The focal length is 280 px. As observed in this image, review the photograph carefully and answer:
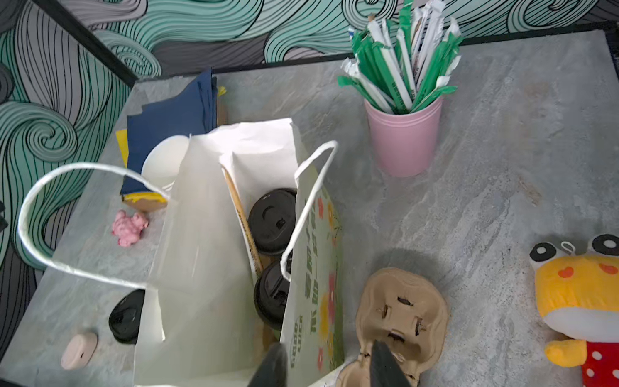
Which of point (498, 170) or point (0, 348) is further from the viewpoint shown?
point (0, 348)

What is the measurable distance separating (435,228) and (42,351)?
2.541 feet

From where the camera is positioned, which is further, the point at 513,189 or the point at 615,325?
the point at 513,189

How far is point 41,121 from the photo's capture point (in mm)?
704

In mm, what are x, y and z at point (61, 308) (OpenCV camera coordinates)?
(-509, 222, 608)

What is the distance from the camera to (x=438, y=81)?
30.5 cm

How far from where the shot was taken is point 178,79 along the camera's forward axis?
802 mm

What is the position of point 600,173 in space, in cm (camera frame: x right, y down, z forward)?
(43.0, -2.8, 38.9)

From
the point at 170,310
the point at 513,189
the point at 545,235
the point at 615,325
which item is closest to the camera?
the point at 170,310

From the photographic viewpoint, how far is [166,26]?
2.349 ft

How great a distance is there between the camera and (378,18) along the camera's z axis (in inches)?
23.23

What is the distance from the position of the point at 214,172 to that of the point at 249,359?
0.742 feet

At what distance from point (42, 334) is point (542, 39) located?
1.115 meters

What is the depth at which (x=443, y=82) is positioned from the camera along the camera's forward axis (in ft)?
1.002

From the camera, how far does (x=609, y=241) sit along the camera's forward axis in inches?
12.17

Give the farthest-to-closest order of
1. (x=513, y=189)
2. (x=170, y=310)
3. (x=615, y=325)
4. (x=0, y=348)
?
(x=0, y=348) → (x=513, y=189) → (x=615, y=325) → (x=170, y=310)

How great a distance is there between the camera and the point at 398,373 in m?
0.069

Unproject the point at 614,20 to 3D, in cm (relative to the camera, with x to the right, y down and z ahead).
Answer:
(57.1, -30.5, 49.4)

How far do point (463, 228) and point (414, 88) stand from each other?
8.33 inches

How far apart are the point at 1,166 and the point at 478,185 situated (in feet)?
3.127

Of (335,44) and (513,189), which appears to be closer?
(513,189)

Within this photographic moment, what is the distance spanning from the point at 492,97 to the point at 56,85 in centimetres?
98.1

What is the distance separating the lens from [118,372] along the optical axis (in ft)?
1.673
